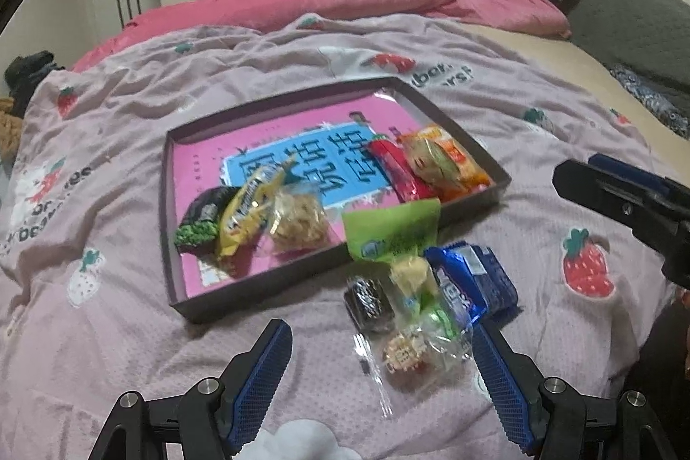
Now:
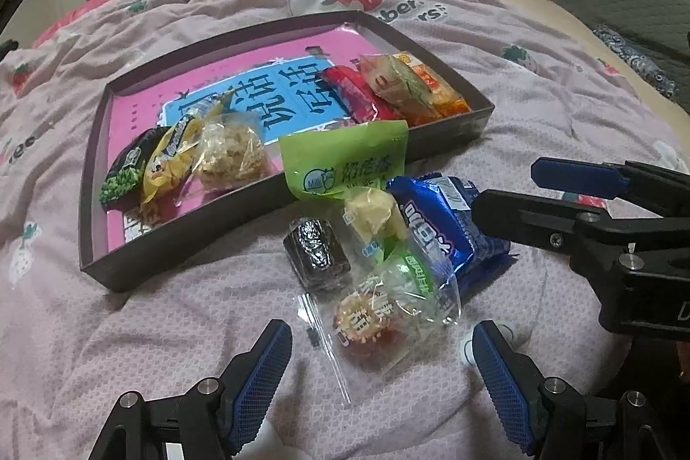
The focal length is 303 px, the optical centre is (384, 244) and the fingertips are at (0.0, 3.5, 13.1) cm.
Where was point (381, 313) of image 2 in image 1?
[419, 350]
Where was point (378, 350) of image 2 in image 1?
[415, 376]
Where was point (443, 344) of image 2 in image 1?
[462, 374]
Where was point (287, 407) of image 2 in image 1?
[343, 417]
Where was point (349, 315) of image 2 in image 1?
[395, 351]
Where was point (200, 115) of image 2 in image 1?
[266, 180]
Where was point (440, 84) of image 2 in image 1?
[466, 158]
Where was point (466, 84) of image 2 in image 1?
[488, 157]
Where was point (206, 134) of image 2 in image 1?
[279, 203]
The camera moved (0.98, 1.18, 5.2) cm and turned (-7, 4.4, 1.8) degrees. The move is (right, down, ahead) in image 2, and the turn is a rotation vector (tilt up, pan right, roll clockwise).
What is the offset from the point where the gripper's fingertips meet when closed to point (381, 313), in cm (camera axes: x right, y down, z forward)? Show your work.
Same point in image 1: (419, 350)
Lens distortion: too large to triangulate
Depth by eye ≈ 12.1 cm
Right of the camera = (x - centre x) · depth / focal length = (381 - 384) · 12.1 / 303 = -0.1 cm
Down from the camera = (y - centre y) · depth / focal length = (313 - 244) · 12.1 / 303 = 2.8 cm
Offset = (right, down, depth) - fingertips = (-0.1, 2.8, 12.1) - (0.0, 3.5, 13.1) = (-0.1, -0.7, -1.0) cm
Is that point where the fingertips would close? yes
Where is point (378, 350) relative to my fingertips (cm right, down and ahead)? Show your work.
Same point in image 1: (415, 376)
Lens distortion: too large to triangulate
Depth by eye ≈ 13.3 cm
Right of the camera ≈ -0.3 cm
Down from the camera ≈ 4.8 cm
Offset = (right, down, depth) - fingertips = (-0.3, 4.8, 13.3) - (0.0, 3.5, 13.1) = (-0.3, 1.3, 0.2) cm
Is that point where the fingertips would close? maybe
